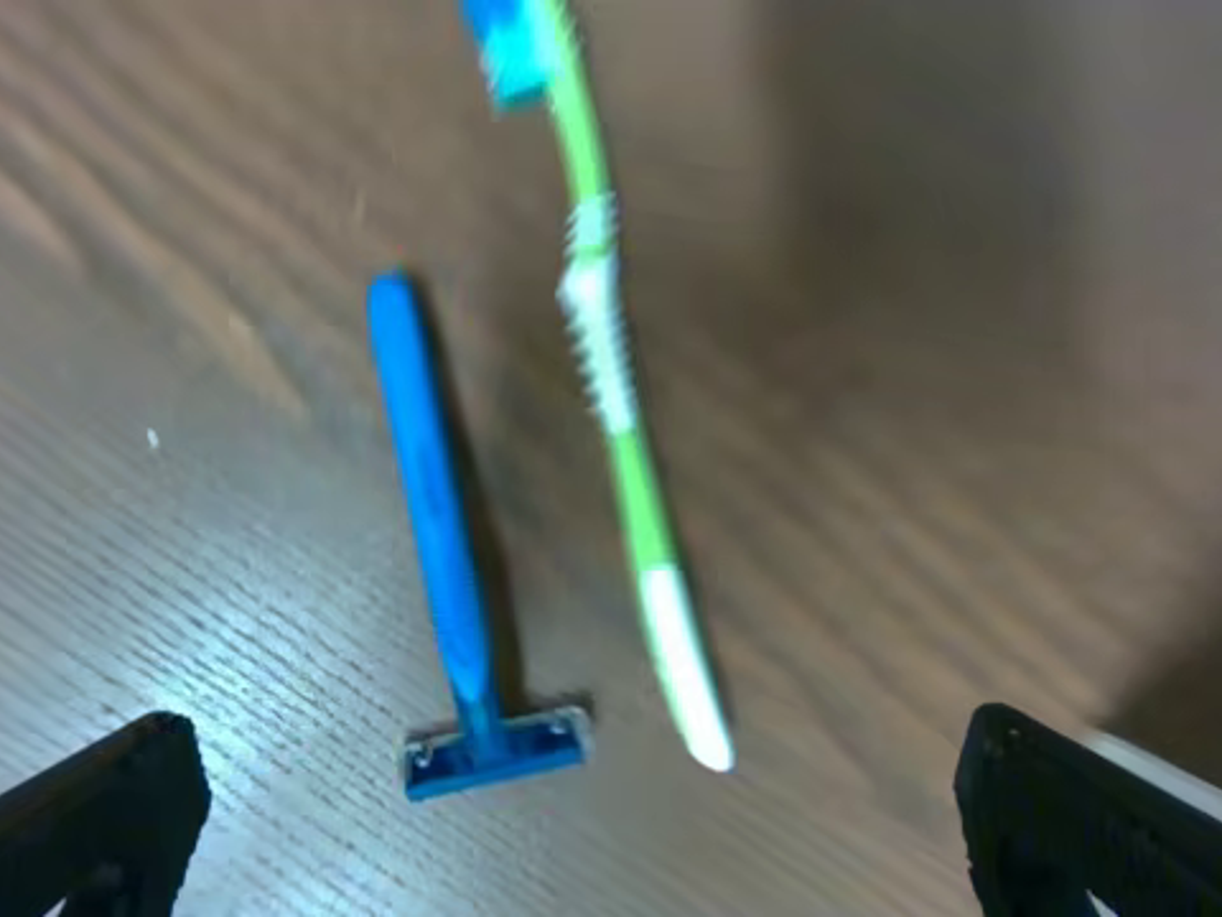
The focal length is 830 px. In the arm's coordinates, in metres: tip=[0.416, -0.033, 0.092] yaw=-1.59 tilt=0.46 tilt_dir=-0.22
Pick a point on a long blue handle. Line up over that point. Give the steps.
Long blue handle: at (406, 368)
Going straight down, the gripper lands at: (516, 605)
Gap right in the image ≈ -0.024 m
Gap up in the image ≈ 0.053 m
Image right, in the arm's axes = (cos(yaw), sin(yaw)) = (cos(-1.59), sin(-1.59)) = (-0.019, -1.000)
Image up, in the arm's axes = (-sin(yaw), cos(yaw)) = (1.000, -0.019)
Move = gap right × image right + gap up × image up = -0.024 × (-0.019, -1.000) + 0.053 × (1.000, -0.019) = (0.053, 0.023) m
New position = tip + move = (0.416, -0.033) + (0.053, 0.023) = (0.469, -0.010) m
Length of the move = √(0.053² + 0.023²) = 0.058 m
Lined up to begin with (within 0.02 m)? 0.058 ≥ 0.02, so no
